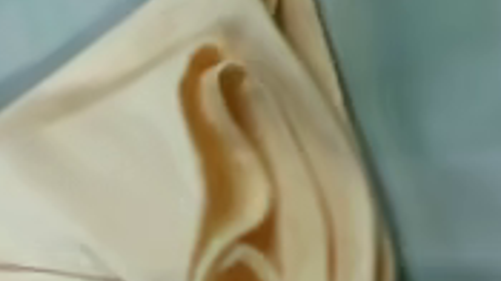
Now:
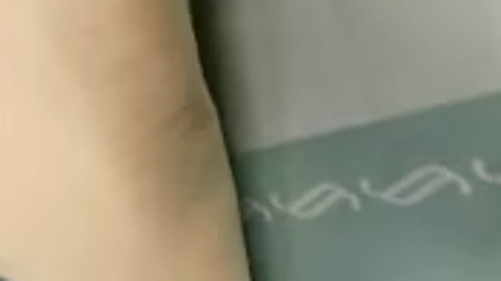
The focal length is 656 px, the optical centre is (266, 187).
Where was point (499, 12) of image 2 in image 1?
out of view
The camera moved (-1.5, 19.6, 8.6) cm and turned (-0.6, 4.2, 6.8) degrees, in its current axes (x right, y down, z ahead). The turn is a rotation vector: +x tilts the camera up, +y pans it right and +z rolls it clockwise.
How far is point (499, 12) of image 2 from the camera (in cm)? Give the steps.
In image 1: out of view, so can't triangulate
Estimated depth ≈ 15.4 cm
